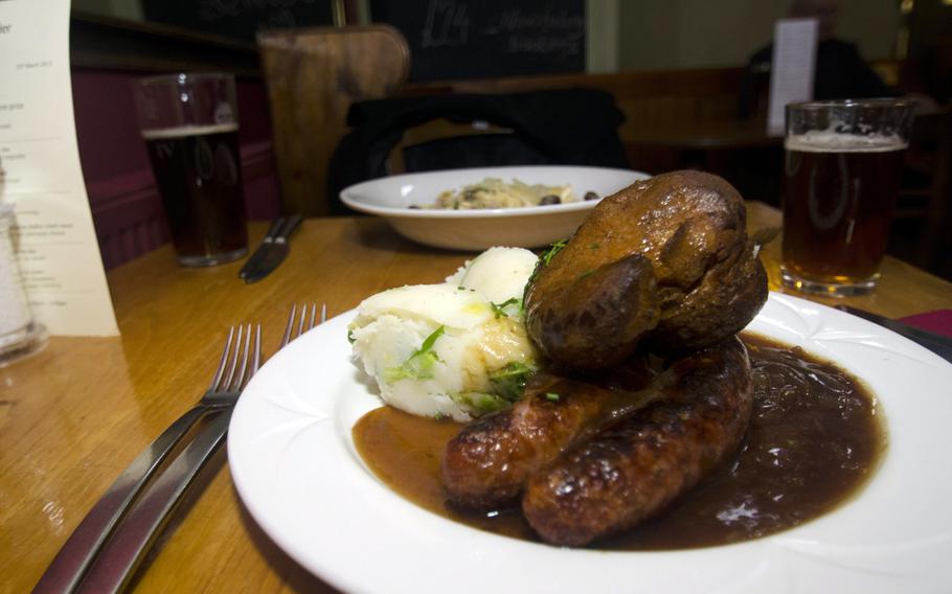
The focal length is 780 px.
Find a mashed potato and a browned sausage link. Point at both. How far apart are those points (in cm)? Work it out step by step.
Mashed potato: at (450, 338), depth ~ 36.2 cm
Browned sausage link: at (646, 453), depth ~ 26.7 cm
Difference in the image plane ~ 7.8 cm
Depth difference = 36.2 - 26.7 = 9.5 cm
Total distance = sqrt(difference in the image plane**2 + depth difference**2) = sqrt(7.8**2 + 9.5**2) = 12.3 cm
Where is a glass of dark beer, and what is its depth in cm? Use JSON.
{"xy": [841, 191], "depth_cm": 52.0}
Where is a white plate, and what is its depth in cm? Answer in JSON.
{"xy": [484, 221], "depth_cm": 56.3}
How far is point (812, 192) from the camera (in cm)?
53.1
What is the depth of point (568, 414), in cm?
29.5
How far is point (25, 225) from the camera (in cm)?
46.9
